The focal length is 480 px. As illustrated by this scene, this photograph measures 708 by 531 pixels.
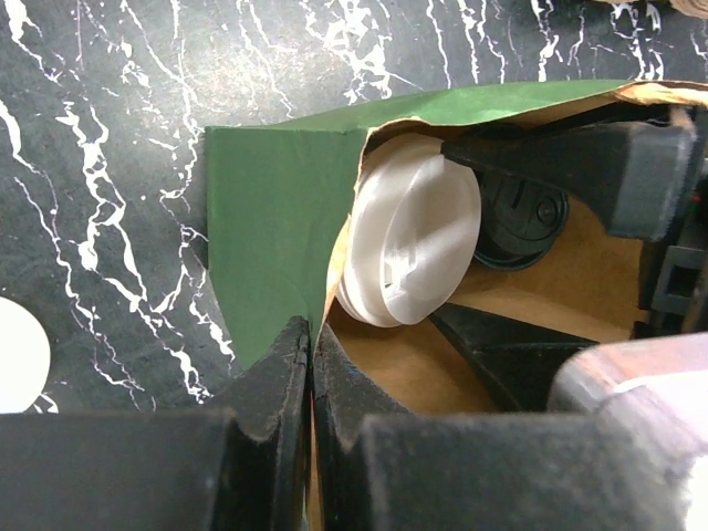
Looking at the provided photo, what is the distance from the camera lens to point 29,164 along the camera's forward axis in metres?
0.309

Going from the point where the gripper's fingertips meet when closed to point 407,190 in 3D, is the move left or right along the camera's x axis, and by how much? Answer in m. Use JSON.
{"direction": "right", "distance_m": 0.035}

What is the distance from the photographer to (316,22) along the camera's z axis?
0.357 meters

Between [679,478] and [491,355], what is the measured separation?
5.69 inches

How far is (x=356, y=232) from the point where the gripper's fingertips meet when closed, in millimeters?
53

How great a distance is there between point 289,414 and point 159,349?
1.050 feet

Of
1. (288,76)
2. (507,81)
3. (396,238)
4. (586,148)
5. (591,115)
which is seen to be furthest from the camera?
(507,81)

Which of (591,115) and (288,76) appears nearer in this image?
(591,115)

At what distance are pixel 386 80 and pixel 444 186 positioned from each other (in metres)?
0.206

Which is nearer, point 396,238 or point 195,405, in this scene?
point 396,238

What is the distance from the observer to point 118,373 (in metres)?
0.355

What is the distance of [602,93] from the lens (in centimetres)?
13.6

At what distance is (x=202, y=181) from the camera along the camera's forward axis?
13.78 inches

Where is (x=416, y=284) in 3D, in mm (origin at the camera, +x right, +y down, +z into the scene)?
(28, 9, 221)

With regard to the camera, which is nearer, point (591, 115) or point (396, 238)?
point (591, 115)

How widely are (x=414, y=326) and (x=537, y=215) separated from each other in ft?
0.285

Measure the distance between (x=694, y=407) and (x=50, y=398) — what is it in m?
0.398

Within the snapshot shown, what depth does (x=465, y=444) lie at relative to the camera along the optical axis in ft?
0.107

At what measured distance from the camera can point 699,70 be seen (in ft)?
1.603

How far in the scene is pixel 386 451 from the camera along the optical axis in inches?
1.25

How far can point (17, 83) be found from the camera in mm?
298

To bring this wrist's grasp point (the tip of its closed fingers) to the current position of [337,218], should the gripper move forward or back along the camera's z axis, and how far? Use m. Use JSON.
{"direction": "back", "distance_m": 0.025}

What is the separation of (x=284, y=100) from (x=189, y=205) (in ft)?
0.351

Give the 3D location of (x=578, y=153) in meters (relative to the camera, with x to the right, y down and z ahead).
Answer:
(0.060, -0.030, 0.133)

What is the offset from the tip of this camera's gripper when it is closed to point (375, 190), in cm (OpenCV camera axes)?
(2.2, -4.8, 3.9)

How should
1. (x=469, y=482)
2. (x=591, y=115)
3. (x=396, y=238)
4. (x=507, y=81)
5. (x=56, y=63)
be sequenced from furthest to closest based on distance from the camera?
(x=507, y=81) → (x=56, y=63) → (x=396, y=238) → (x=591, y=115) → (x=469, y=482)

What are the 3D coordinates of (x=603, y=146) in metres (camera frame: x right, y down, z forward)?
(0.059, -0.028, 0.119)
